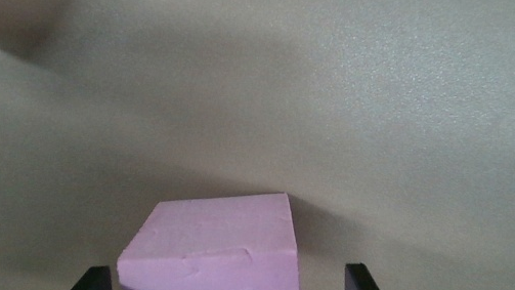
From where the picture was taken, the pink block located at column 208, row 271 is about 134 millimetres away.
